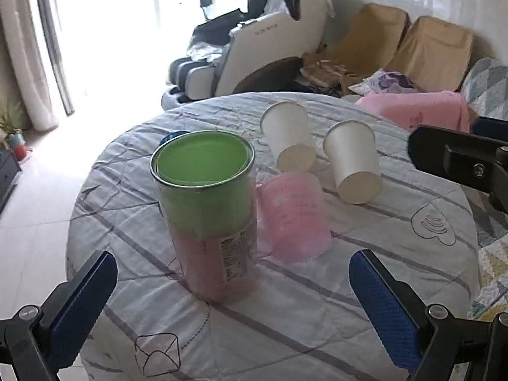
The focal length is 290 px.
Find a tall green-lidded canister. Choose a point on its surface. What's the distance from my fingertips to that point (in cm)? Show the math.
Where the fingertips would meet: at (230, 244), depth ≈ 13.1 cm
Tall green-lidded canister: at (207, 213), depth ≈ 17.0 cm
Forward = object depth - fingertip depth = 17.0 - 13.1 = 3.9 cm
Right of the fingertips ≈ -1.4 cm
Down from the fingertips ≈ -0.9 cm
Straight-line distance = √(forward² + right² + down²) = √(3.9² + (-1.4)² + (-0.9)²) = 4.2 cm
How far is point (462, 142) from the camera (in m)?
0.074
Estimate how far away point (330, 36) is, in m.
2.384
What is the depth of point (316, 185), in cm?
27.1
